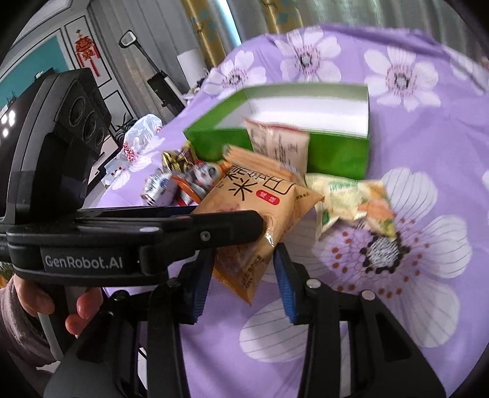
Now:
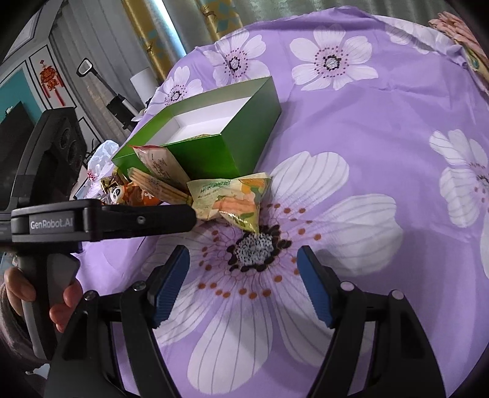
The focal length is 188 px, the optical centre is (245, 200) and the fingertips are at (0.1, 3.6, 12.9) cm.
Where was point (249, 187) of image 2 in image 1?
[378, 194]
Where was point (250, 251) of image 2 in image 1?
[381, 253]
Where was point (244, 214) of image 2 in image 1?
[386, 220]
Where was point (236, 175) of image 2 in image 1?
[359, 178]
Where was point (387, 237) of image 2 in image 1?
[463, 251]
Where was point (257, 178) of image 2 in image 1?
[378, 185]
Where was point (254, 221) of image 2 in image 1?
[393, 227]
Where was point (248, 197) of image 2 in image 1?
[383, 204]
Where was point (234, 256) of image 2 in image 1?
[367, 258]
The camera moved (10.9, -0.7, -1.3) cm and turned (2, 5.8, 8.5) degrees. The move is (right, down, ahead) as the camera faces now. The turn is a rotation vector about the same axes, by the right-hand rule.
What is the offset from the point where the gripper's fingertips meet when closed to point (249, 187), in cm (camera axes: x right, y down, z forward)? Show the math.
Same point in image 1: (378, 194)
Lens distortion: too large to triangulate
Depth ≈ 17.8 cm
Right of the camera = (x - centre x) * depth / focal length = (249 - 245) * 17.8 / 188 = 0.4 cm
Down from the camera = (y - centre y) * depth / focal length = (187 - 200) * 17.8 / 188 = -1.2 cm
From the fingertips = (right, down, depth) - fingertips = (0.4, -1.2, 17.8) - (0.1, 3.6, 12.9) = (0.3, -4.8, 4.9) cm
Between the fingers? no
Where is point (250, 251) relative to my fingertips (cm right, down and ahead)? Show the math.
Same point in image 1: (381, 253)
Lens distortion: too large to triangulate
Depth ≈ 15.3 cm
Right of the camera = (x - centre x) * depth / focal length = (250 - 245) * 15.3 / 188 = 0.4 cm
Down from the camera = (y - centre y) * depth / focal length = (251 - 200) * 15.3 / 188 = 4.2 cm
From the fingertips = (right, down, depth) - fingertips = (0.4, 4.2, 15.3) - (0.1, 3.6, 12.9) = (0.3, 0.6, 2.4) cm
Between the fingers? no
